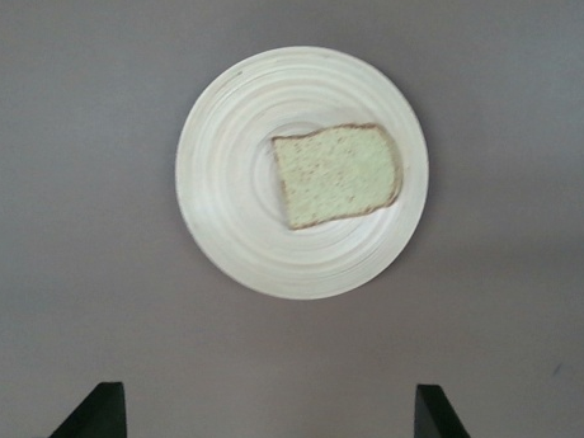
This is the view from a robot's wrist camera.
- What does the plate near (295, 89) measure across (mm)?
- Probably around 305 millimetres.
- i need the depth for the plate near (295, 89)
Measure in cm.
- 58.4 centimetres.
